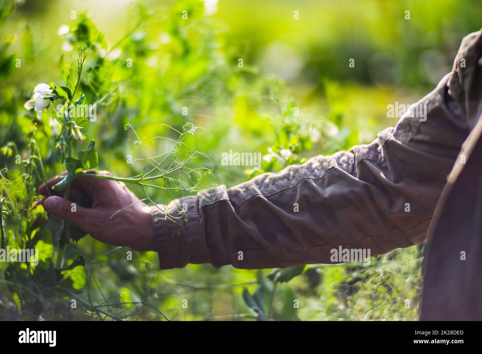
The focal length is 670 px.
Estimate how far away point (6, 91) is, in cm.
122.9
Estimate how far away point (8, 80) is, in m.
1.218
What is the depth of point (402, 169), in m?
0.954
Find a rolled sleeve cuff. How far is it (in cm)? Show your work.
Pixel: (178, 233)
Edge pixels: (174, 201), (183, 266)
Span in pixels = sqrt((183 - 174)^2 + (266 - 201)^2) = 66 px
Real span ≈ 9.5 cm
Depth = focal length * real span / span in pixels = 670 * 9.5 / 66 = 96.4 cm
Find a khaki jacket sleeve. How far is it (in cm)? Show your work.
Pixel: (327, 196)
Edge pixels: (161, 263), (467, 133)
Span in pixels = sqrt((467 - 161)^2 + (263 - 133)^2) = 332 px
Real span ≈ 48.2 cm
Depth = focal length * real span / span in pixels = 670 * 48.2 / 332 = 97.3 cm
